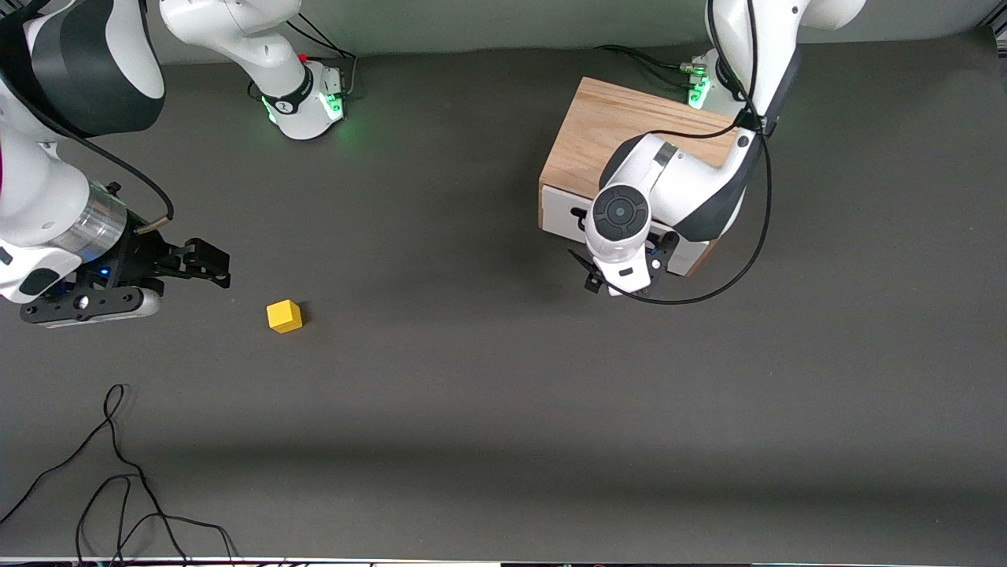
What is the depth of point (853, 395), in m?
0.997
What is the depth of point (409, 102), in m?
1.286
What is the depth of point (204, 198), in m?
1.221
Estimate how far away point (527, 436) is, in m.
1.000
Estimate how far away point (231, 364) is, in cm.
106.9
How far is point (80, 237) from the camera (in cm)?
47.5
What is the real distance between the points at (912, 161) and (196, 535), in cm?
169.8
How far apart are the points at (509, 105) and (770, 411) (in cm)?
89.5
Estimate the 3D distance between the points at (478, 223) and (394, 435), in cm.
49.1
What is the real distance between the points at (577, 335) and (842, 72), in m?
0.956
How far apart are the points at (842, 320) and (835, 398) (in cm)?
16.1
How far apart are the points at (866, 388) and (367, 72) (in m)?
1.340
